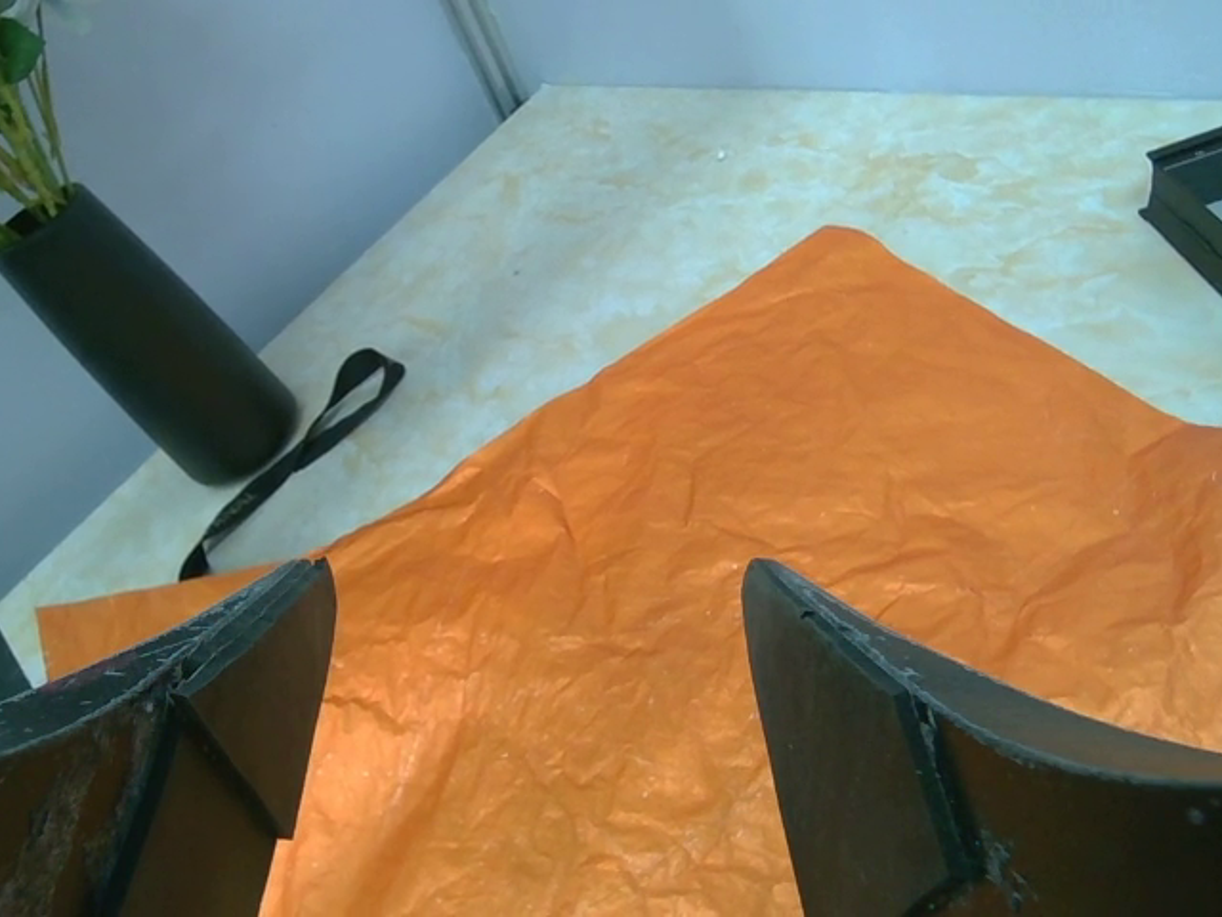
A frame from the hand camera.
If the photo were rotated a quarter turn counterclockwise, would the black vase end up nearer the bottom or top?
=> Bottom
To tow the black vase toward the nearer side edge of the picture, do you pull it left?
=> Yes
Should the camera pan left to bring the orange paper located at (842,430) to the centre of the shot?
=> No
